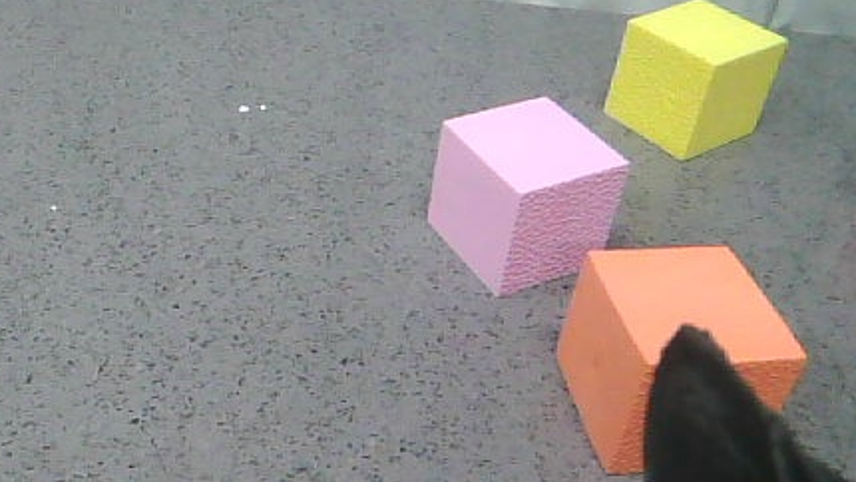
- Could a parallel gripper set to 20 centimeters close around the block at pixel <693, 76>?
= yes
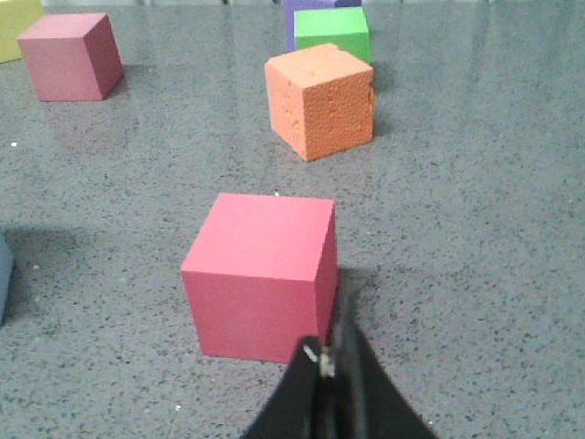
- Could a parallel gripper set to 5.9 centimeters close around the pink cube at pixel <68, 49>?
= no
